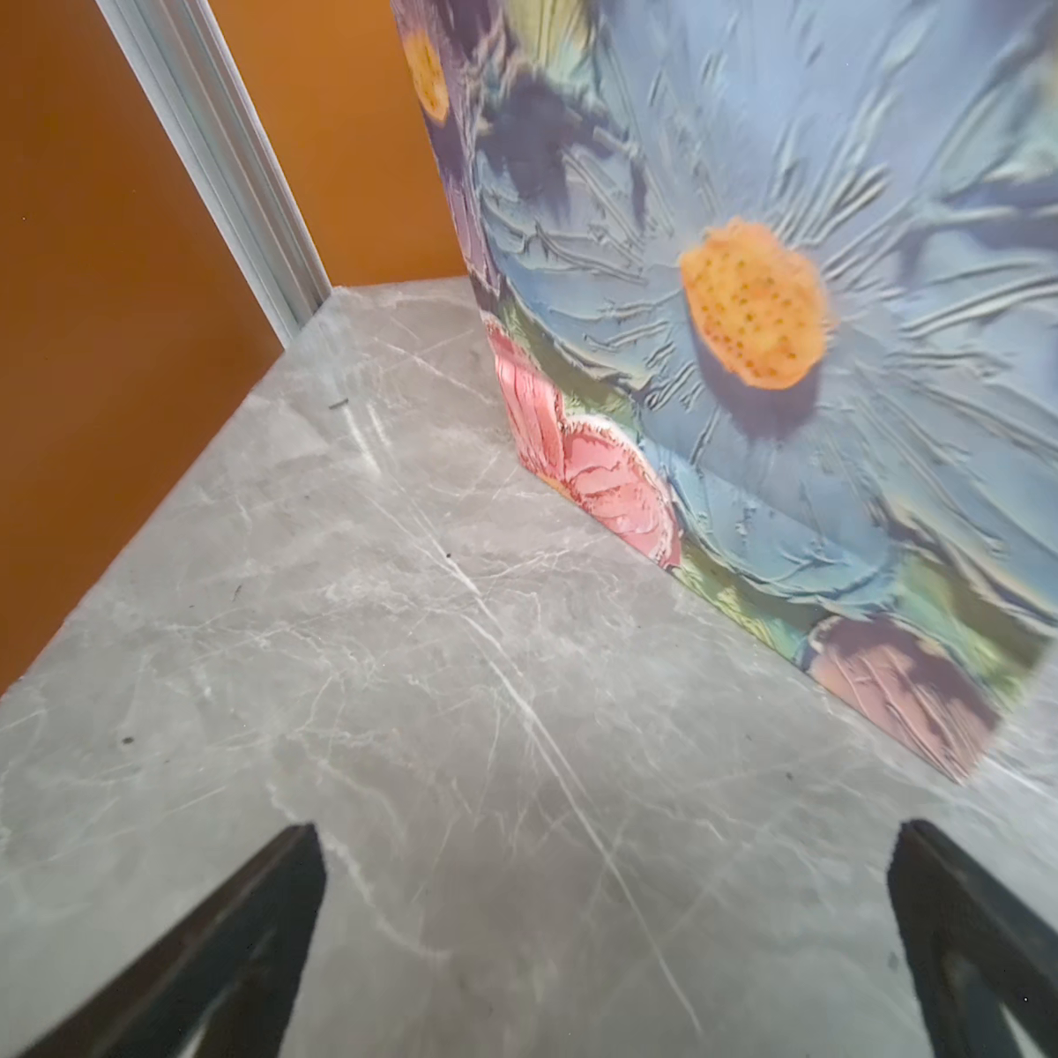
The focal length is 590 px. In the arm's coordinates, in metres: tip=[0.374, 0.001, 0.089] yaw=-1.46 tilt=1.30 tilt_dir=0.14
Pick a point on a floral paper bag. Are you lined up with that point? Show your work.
Floral paper bag: at (873, 255)
Going straight down, the gripper lands at: (648, 977)
Gap right in the image ≈ 0.051 m
Gap up in the image ≈ 0.067 m
Image right, in the arm's axes = (cos(yaw), sin(yaw)) = (cos(-1.46), sin(-1.46)) = (0.111, -0.994)
Image up, in the arm's axes = (-sin(yaw), cos(yaw)) = (0.994, 0.111)
Move = gap right × image right + gap up × image up = 0.051 × (0.111, -0.994) + 0.067 × (0.994, 0.111) = (0.072, -0.043) m
New position = tip + move = (0.374, 0.001) + (0.072, -0.043) = (0.446, -0.042) m
Length of the move = √(0.072² + (-0.043)²) = 0.084 m
Lined up (within 0.02 m)? 0.084 ≥ 0.02, so no
